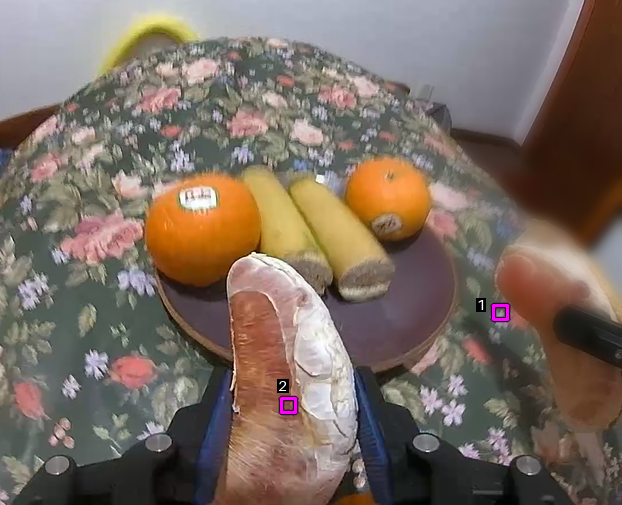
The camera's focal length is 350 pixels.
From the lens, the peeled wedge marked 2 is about 99 mm away.
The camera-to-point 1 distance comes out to 231 mm.
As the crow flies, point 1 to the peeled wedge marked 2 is 199 mm.
